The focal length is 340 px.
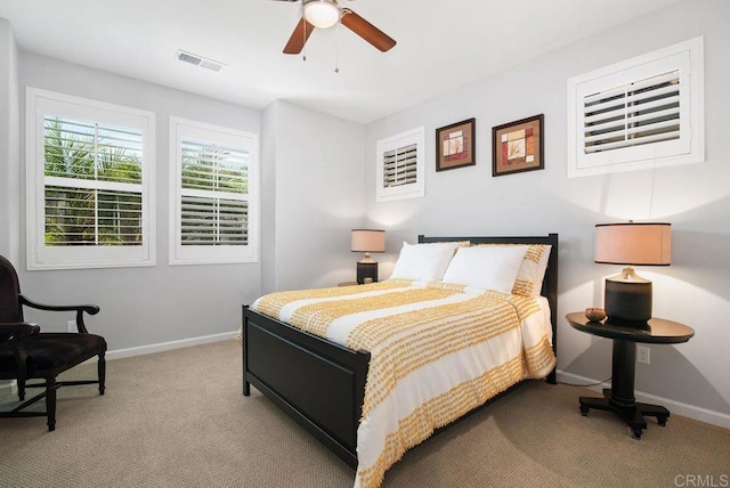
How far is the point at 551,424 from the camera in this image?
220 centimetres

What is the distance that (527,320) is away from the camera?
2.50 metres

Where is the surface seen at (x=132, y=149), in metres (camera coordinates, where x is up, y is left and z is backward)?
(0.97, 2.39, -3.53)

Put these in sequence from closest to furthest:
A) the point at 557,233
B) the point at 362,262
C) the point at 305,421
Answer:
the point at 305,421 → the point at 557,233 → the point at 362,262

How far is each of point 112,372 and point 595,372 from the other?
4140 millimetres

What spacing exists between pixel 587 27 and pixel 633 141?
0.98 m

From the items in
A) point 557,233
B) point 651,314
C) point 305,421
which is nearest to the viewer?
point 305,421

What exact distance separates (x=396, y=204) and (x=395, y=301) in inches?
89.1

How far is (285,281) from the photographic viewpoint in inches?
164

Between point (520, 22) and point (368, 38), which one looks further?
point (520, 22)

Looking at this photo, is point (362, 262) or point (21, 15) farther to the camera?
point (362, 262)

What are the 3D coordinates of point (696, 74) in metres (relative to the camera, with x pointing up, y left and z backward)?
(1.13, -2.21, -2.29)

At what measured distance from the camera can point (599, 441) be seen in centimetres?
202

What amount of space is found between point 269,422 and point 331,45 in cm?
297

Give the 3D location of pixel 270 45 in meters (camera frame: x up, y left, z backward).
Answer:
(1.70, 0.81, -2.93)

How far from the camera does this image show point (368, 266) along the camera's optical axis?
418cm

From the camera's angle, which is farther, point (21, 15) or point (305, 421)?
point (21, 15)

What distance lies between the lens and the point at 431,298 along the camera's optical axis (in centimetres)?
258

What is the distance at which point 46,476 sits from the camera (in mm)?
1714

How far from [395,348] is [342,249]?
124 inches

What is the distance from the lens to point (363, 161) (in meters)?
4.97

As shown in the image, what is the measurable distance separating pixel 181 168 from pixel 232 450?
3.05 m

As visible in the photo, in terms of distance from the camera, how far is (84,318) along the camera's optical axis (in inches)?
129
